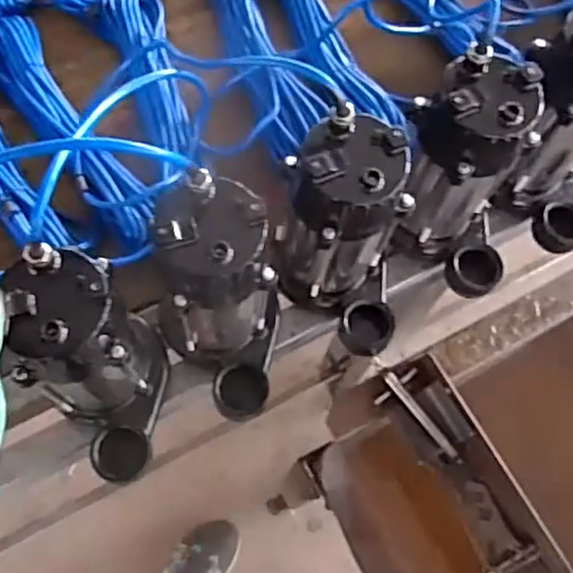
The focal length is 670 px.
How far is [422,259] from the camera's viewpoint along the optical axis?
763 millimetres

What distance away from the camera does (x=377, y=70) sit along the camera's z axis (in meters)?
0.850

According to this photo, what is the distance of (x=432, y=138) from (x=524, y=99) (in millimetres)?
80

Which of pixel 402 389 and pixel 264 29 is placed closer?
pixel 402 389

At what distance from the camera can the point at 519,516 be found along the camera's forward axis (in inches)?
26.26

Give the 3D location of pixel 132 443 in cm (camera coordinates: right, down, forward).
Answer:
(-14.7, 15.0, 63.6)

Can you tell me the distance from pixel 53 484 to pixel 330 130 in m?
1.083

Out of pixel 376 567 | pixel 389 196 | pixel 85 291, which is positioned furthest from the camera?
pixel 376 567

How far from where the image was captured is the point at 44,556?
1.391 m

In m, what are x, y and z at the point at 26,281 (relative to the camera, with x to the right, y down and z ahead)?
(-0.192, -0.003, 0.481)

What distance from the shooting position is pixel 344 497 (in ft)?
2.208

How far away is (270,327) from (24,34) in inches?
18.48

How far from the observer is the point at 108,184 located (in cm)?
71.5

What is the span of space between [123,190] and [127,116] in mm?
123

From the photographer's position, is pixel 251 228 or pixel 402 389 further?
pixel 402 389

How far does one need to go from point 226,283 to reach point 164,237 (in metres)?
0.067

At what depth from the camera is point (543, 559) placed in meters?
0.656

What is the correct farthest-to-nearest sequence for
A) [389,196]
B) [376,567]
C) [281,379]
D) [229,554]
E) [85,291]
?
[281,379], [229,554], [376,567], [389,196], [85,291]

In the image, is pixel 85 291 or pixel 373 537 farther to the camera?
pixel 373 537

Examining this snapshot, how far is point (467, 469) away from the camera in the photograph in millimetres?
697

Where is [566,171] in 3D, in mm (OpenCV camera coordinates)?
(311, -129, 763)

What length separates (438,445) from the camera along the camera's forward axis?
68.5cm

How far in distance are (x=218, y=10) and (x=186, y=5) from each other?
0.071 meters
